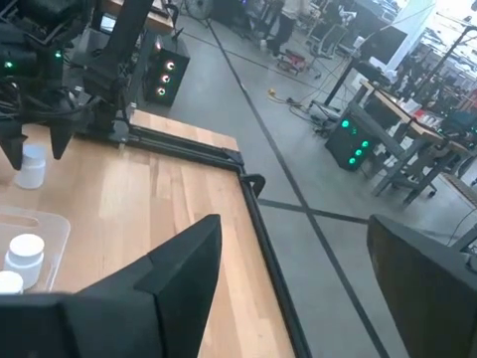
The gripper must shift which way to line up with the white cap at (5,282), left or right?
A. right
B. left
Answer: B
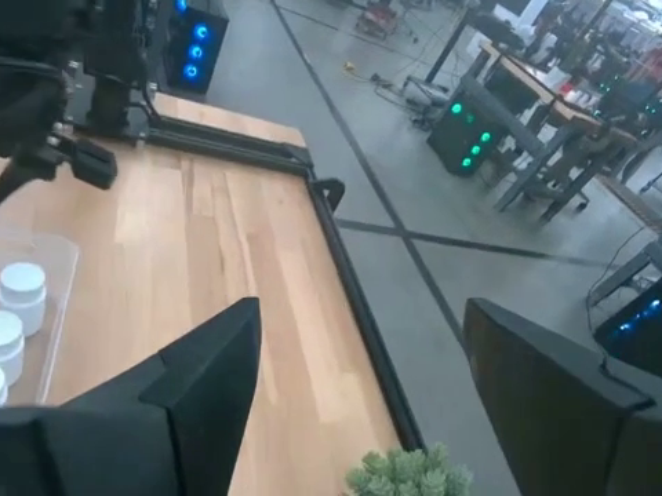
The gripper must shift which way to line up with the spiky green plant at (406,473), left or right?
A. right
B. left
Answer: A
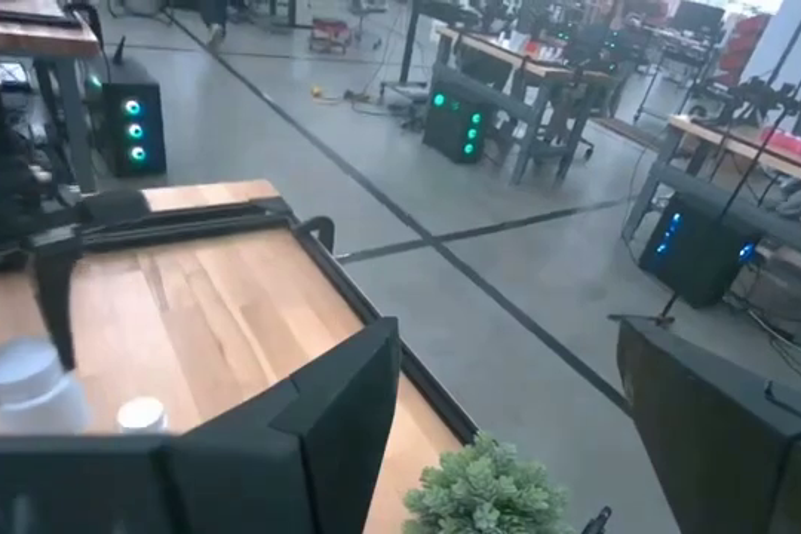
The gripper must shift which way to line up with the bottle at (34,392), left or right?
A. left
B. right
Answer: A
